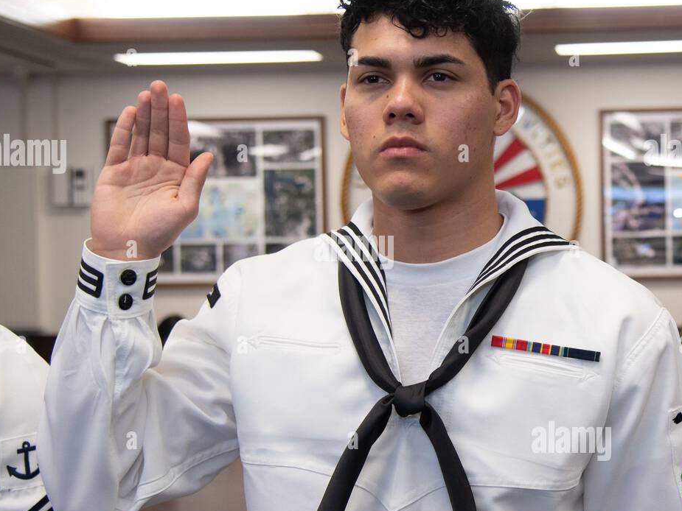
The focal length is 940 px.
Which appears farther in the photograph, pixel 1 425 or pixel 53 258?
pixel 53 258

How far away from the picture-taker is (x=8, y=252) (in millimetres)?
7640

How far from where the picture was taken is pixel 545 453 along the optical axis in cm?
128

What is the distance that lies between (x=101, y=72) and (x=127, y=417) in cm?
646

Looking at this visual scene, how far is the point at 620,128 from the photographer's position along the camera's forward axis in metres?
6.99

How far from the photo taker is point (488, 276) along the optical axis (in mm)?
1355

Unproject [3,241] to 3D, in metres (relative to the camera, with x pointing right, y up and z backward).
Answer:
(-2.73, 0.11, -7.65)

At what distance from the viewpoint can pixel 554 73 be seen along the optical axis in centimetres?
706

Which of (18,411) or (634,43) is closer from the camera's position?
(18,411)

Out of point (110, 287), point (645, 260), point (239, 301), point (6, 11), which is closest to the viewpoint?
point (110, 287)

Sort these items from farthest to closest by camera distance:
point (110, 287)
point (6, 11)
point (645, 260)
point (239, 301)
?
point (645, 260), point (6, 11), point (239, 301), point (110, 287)

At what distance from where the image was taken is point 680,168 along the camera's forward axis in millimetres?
6895

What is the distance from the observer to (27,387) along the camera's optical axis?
138 centimetres

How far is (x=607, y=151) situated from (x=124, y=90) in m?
3.72

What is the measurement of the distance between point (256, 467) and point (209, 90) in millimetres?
6264

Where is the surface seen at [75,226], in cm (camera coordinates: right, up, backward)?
(-213, 23, -756)

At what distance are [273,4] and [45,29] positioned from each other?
150cm

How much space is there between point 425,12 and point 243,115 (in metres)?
6.09

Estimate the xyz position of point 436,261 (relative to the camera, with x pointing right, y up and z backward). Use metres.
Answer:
(0.15, -0.01, -1.44)

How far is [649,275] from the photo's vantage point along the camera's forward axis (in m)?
6.92

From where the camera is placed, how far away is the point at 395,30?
1.39 metres

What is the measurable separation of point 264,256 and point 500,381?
0.46m

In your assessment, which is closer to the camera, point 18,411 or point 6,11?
point 18,411
